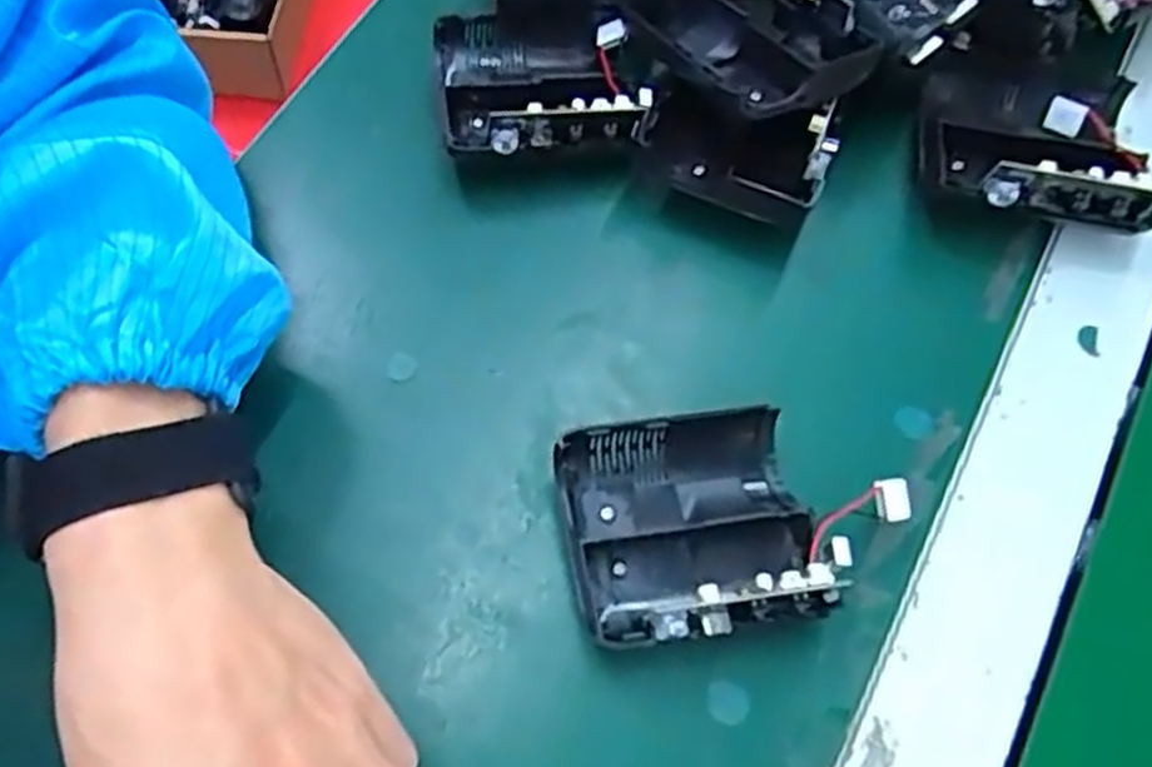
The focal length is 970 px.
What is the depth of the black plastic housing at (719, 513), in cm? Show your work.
Edges: (574, 585), (848, 549)
Real size ≈ 9.0 cm
Size in the image = √((848 - 574)² + (585 - 549)²) = 276 px
Depth = focal length × real size / size in the image = 970 × 9.0 / 276 = 31.6 cm
